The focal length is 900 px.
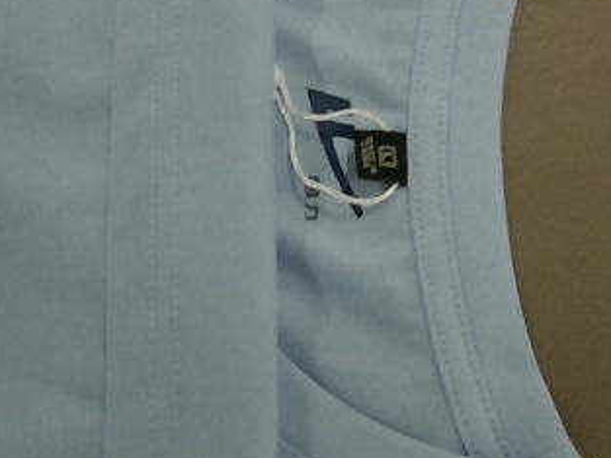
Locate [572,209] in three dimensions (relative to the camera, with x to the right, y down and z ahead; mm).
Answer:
(70, -5, 238)

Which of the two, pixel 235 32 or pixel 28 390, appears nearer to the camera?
pixel 28 390

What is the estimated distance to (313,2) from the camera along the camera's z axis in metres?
0.253

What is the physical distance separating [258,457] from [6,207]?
0.309 feet

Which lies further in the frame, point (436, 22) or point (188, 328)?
point (436, 22)

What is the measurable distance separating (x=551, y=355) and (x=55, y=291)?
0.420 feet

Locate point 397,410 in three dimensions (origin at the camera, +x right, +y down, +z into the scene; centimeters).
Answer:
(2.3, 4.5, 22.4)

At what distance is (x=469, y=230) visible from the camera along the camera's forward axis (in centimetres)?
23.6

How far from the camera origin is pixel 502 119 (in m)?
0.245

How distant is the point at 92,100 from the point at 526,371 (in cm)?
13.5

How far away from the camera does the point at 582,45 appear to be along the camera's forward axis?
0.818ft

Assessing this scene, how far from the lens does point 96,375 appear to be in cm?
22.8

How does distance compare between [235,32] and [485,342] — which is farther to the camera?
[235,32]

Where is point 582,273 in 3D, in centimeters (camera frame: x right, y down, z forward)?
(7.1, 1.2, 23.3)

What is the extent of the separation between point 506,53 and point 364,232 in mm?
64

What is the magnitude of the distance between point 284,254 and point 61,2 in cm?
9.6

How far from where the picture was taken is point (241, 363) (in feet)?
0.742

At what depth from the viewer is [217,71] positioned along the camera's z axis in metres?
0.247

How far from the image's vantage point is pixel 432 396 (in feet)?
0.738

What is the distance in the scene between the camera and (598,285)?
0.763 feet

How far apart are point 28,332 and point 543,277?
0.438 feet
